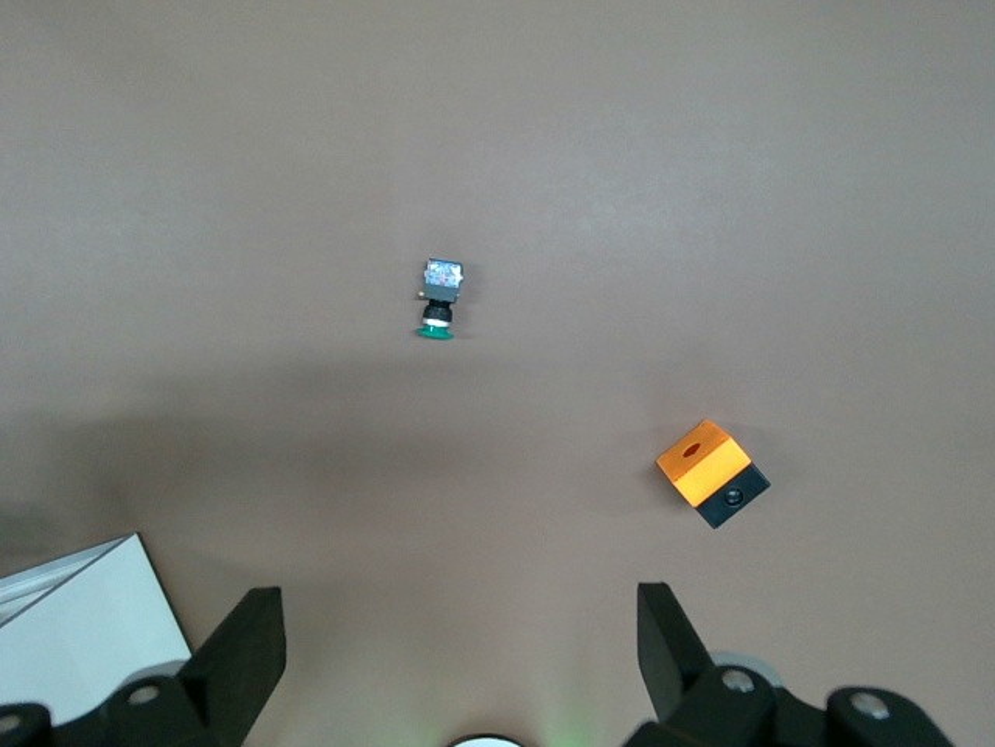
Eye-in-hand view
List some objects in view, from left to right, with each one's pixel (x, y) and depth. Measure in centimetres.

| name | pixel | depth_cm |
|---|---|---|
| white box | [76, 627] | 55.7 |
| orange and black block | [708, 467] | 57.8 |

